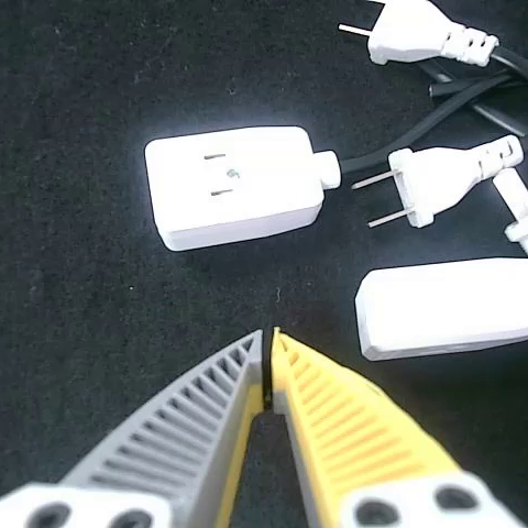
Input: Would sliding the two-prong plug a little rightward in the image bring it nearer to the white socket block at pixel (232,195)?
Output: No.
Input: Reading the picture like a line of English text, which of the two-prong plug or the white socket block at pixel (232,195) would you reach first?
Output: The white socket block.
